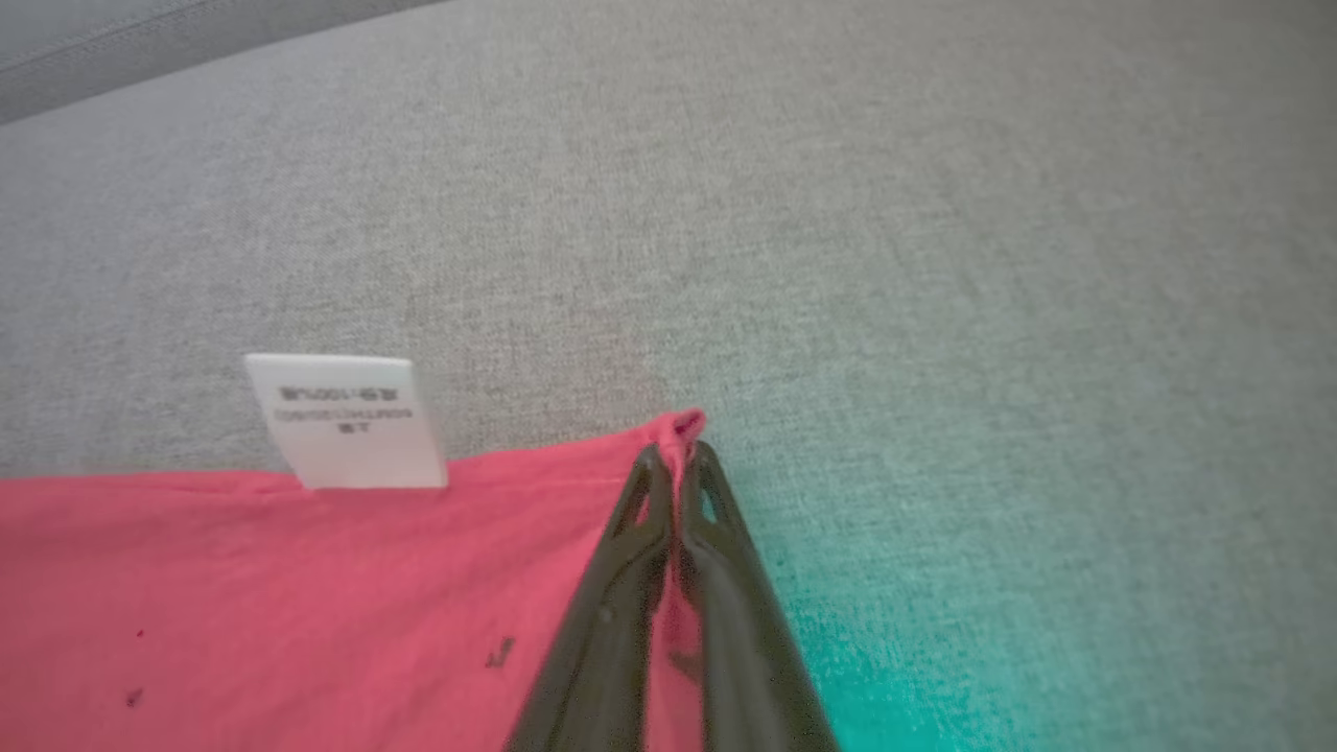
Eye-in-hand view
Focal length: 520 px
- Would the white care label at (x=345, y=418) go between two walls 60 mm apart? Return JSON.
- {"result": true}
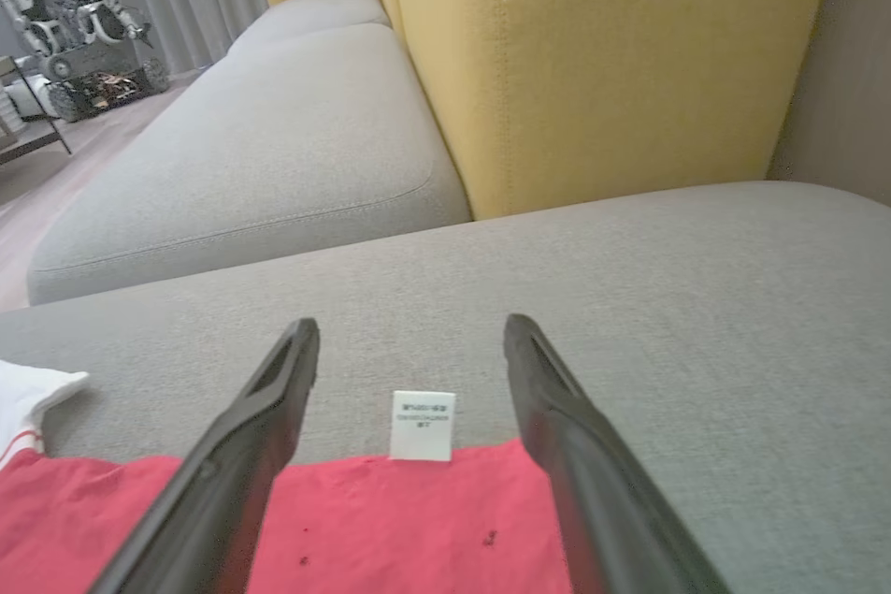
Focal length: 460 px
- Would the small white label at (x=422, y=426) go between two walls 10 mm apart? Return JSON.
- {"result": false}
